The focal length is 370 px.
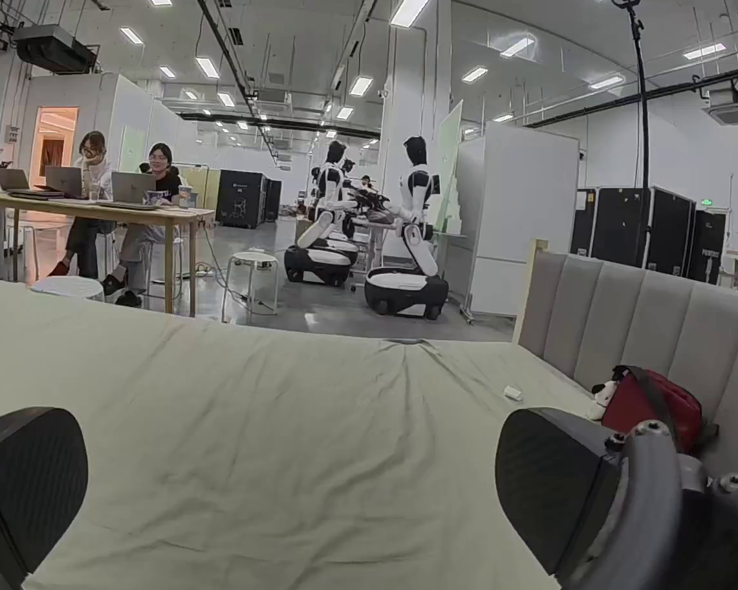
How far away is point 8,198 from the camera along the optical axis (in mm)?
1348

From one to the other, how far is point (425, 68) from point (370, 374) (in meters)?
6.104

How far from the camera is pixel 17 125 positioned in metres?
4.382

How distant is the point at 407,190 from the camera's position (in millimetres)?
3032

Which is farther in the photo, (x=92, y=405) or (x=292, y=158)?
(x=292, y=158)

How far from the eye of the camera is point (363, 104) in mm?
7794

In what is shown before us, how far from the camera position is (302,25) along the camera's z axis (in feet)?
20.810

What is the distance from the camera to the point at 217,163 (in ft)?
25.017

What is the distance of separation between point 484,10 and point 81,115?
8.348m

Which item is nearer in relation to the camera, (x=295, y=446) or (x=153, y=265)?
(x=295, y=446)

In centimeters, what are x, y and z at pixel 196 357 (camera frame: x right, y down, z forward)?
(-41.8, 16.6, 84.0)

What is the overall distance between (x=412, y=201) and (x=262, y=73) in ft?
22.971

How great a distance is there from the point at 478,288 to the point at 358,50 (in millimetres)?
6200

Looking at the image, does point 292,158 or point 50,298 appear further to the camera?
point 292,158

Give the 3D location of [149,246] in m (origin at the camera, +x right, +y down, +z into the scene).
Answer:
(-1.578, -0.313, 2.322)

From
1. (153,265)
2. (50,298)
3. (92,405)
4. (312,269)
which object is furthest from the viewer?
(312,269)

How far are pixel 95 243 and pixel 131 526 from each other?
8.708 feet

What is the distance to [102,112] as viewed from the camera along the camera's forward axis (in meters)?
4.988

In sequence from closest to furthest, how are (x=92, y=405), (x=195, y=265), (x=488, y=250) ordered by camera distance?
(x=92, y=405), (x=195, y=265), (x=488, y=250)

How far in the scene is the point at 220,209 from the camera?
7.605 meters

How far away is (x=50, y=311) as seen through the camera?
82.4cm

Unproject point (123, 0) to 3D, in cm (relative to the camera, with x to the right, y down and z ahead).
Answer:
(-491.6, -605.0, 468.1)

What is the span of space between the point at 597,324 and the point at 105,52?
32.361ft
